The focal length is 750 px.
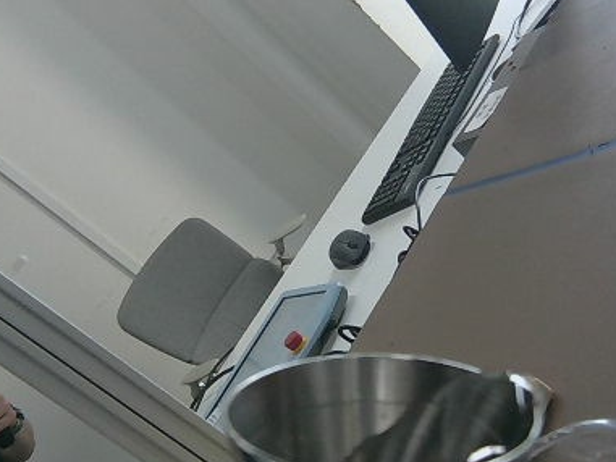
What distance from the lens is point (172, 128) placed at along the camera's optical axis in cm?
279.0

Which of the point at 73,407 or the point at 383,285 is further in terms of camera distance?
the point at 383,285

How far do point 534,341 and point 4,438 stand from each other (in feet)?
3.74

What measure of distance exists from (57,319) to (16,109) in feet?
6.95

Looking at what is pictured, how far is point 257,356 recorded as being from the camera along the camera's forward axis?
122.7cm

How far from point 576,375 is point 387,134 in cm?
118.9

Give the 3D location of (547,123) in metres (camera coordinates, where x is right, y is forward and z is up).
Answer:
(0.247, 0.781, 0.111)

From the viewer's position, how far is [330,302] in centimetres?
112.3

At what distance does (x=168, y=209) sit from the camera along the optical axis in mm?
2731

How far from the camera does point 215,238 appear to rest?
2309 millimetres

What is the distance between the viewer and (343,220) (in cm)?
146.2

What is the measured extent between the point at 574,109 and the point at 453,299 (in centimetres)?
23.8

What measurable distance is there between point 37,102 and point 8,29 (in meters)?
0.26

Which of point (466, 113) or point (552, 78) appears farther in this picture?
point (466, 113)

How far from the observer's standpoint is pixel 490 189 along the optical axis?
779mm

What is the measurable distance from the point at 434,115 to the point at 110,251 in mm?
1550

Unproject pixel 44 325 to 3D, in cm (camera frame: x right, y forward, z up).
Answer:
(-22.4, 63.8, -8.0)

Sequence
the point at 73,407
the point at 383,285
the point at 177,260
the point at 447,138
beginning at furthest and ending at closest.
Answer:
the point at 177,260 > the point at 447,138 > the point at 383,285 > the point at 73,407

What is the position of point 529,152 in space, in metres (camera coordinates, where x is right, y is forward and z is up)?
(0.226, 0.769, 0.080)

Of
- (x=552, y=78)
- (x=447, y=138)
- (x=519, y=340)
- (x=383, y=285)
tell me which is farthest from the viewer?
(x=447, y=138)

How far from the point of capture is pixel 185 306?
2176mm

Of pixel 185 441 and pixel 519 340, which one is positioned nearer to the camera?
pixel 519 340

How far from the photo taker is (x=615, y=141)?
649 millimetres
